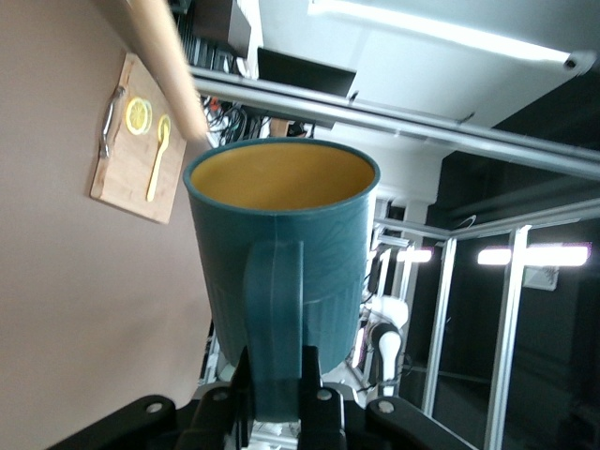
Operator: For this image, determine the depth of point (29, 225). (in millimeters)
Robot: around 434 millimetres
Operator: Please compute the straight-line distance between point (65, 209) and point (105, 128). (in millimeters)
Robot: around 138 millimetres
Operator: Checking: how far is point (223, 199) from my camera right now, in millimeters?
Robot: around 165 millimetres
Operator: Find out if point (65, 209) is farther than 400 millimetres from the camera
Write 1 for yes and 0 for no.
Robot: 1
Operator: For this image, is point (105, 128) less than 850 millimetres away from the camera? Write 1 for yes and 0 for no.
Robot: 1
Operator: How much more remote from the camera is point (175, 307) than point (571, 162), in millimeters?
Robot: around 374 millimetres
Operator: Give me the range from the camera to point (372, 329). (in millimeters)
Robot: around 1180 millimetres
